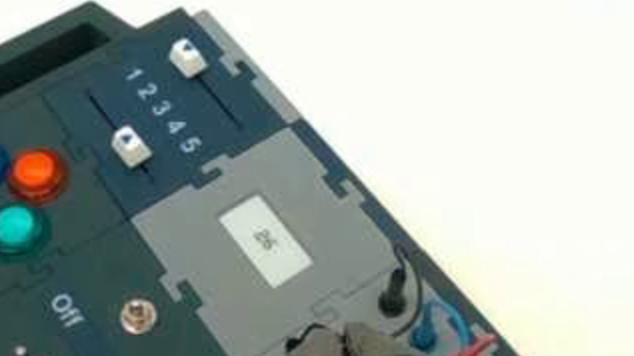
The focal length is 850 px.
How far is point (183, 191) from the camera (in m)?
0.44
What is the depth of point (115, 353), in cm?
39.6
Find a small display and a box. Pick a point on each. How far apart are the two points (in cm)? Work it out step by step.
Small display: at (263, 241), depth: about 42.6 cm
Box: at (219, 309), depth: about 40.8 cm
Difference across the image: about 3.8 cm
Depth difference = 42.6 - 40.8 = 1.8 cm
Total distance = sqrt(difference across the image^2 + depth difference^2) = sqrt(3.8^2 + 1.8^2) = 4.2 cm
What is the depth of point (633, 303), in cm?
49.8
